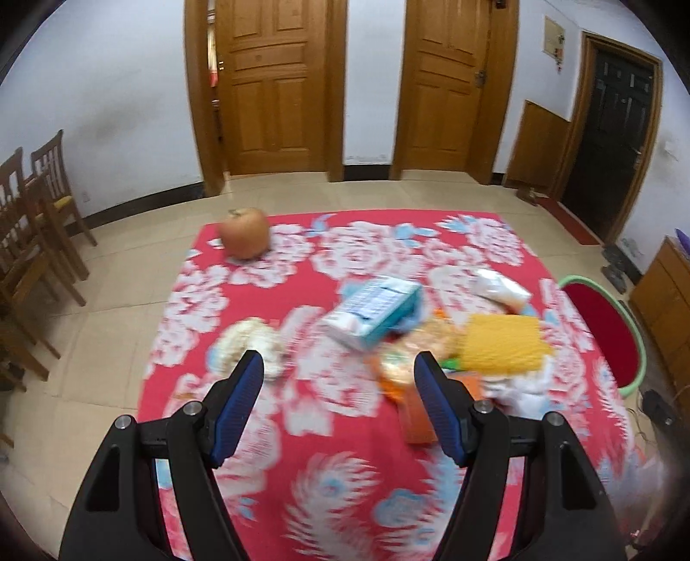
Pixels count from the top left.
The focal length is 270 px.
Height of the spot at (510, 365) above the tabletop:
2 inches
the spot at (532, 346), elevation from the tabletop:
2 inches
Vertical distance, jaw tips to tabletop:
4 inches
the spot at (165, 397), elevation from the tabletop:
0 inches
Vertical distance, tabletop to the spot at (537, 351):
2 inches
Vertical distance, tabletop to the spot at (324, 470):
0 inches
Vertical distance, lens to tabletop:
8 inches
